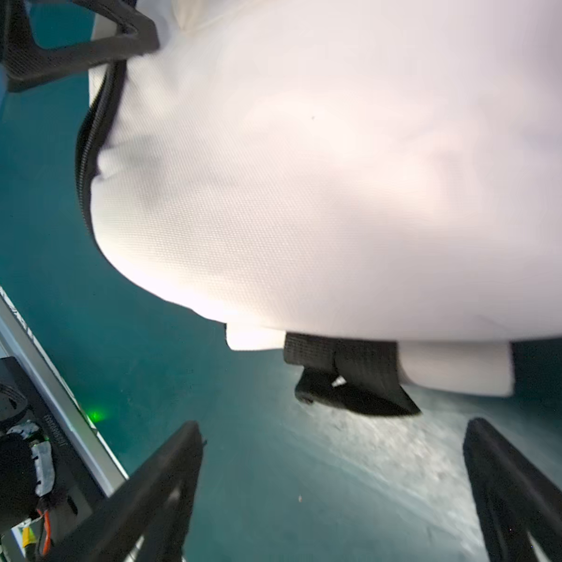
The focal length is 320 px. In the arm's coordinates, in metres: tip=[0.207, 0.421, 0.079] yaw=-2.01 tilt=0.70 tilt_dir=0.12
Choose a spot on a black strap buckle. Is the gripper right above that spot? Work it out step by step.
Black strap buckle: pixel (348, 377)
Going straight down, the gripper lands at: (381, 396)
Offset right in the image ≈ -0.004 m
Offset up in the image ≈ 0.015 m
Image right, in the arm's axes = (cos(yaw), sin(yaw)) = (cos(-2.01), sin(-2.01)) = (-0.425, -0.905)
Image up, in the arm's axes = (-sin(yaw), cos(yaw)) = (0.905, -0.425)
Move = offset right * image right + offset up * image up = -0.004 * (-0.425, -0.905) + 0.015 * (0.905, -0.425) = (0.015, -0.003) m
Target = tip + move = (0.207, 0.421) + (0.015, -0.003) = (0.222, 0.418) m
Length of the move = sqrt(0.015^2 + (-0.003)^2) = 0.015 m
Lined up (within 0.02 m)? 0.015 < 0.02, so yes
